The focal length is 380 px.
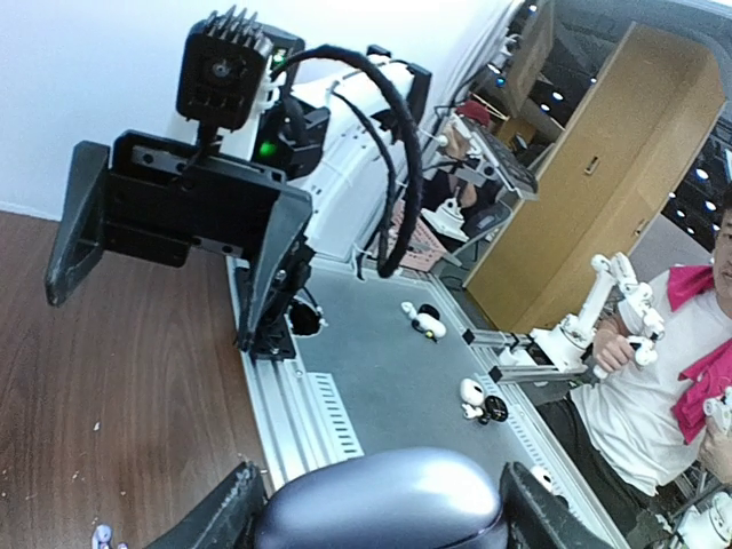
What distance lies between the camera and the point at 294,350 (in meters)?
0.55

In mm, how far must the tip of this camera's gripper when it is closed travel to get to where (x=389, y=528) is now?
25

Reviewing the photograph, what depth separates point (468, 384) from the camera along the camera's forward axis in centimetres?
66.1

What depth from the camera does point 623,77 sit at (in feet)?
6.61

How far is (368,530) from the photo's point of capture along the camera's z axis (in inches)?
2.69

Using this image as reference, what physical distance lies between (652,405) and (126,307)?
108.4cm

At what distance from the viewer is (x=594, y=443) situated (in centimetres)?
79.1

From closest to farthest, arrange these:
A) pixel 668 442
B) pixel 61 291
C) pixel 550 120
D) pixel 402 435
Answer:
pixel 61 291 → pixel 402 435 → pixel 668 442 → pixel 550 120

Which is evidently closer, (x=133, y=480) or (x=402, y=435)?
(x=133, y=480)

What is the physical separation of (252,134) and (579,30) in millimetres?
4248

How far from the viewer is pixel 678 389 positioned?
703 millimetres

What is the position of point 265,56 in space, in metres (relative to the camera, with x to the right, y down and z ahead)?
(-0.045, -0.094, 0.133)

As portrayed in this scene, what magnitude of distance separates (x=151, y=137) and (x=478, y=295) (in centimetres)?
283.3

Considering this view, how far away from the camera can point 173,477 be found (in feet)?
1.02

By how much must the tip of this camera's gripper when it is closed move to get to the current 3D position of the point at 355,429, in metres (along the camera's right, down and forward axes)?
(-0.029, 0.136, 0.393)

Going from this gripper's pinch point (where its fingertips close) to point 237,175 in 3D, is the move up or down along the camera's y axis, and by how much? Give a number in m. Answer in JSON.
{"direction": "up", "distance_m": 0.112}

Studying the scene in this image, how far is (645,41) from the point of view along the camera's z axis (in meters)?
1.86

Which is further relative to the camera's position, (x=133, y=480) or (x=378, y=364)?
(x=378, y=364)

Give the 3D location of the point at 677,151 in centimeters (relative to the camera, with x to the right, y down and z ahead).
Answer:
(203.1, -90.9, 193.5)

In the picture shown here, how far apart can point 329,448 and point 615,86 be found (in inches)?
112.18

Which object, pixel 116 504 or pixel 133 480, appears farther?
pixel 133 480

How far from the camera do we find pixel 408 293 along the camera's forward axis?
0.89 m

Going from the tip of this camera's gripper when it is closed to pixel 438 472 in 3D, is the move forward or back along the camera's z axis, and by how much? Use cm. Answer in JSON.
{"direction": "back", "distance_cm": 1.8}

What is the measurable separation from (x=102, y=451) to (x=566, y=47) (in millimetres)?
4736

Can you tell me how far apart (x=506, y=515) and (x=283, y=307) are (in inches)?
18.78

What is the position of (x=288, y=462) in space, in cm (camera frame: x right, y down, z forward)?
(-9.9, 19.9, 39.8)

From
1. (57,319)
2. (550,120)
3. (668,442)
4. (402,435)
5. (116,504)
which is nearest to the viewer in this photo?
(116,504)
